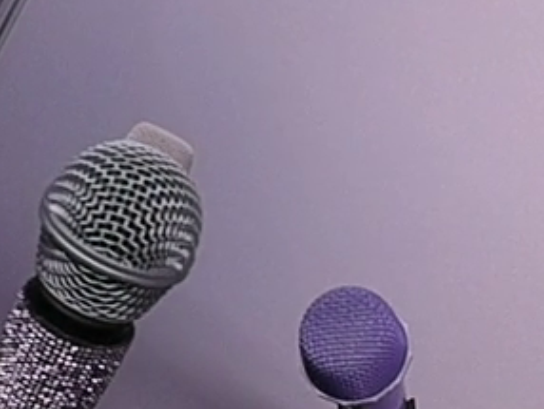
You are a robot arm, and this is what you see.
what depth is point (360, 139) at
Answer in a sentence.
The image puts point (360, 139) at a depth of 26.2 inches.
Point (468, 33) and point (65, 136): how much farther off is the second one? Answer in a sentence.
Depth-wise, point (65, 136) exceeds point (468, 33) by 5.8 inches.
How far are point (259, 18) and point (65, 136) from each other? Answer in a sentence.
The Euclidean distance from point (259, 18) to point (65, 136) measures 11.2 inches.
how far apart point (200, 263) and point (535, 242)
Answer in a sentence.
Between point (200, 263) and point (535, 242), the distance is 14.2 inches.
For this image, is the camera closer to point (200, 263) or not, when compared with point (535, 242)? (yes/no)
No
